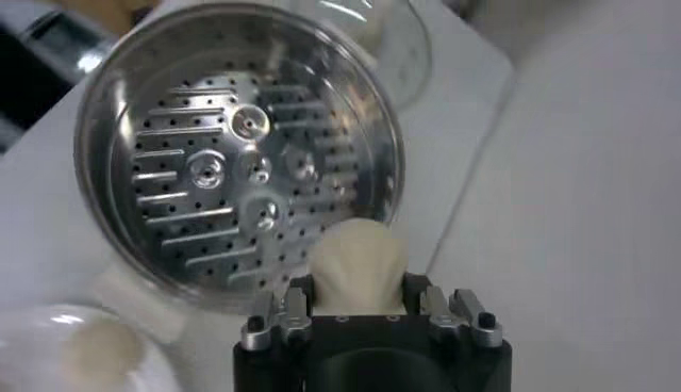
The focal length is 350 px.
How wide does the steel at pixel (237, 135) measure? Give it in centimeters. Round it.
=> 29 centimeters.
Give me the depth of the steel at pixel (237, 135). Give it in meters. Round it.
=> 0.39 meters.
